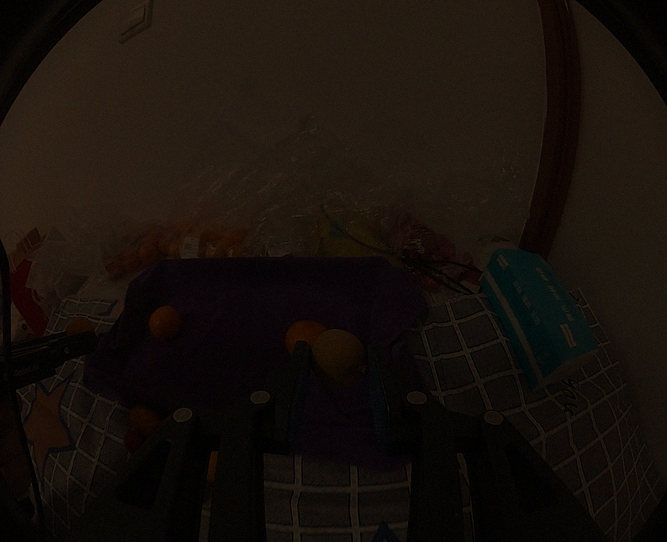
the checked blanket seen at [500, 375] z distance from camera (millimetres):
196
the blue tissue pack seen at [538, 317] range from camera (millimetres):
187
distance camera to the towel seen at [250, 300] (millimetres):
303
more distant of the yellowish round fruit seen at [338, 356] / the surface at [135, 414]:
surface at [135, 414]
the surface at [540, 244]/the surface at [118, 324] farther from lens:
surface at [540, 244]
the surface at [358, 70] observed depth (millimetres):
291
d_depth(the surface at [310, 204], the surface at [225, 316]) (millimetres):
58
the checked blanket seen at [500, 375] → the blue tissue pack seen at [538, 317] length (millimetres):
66
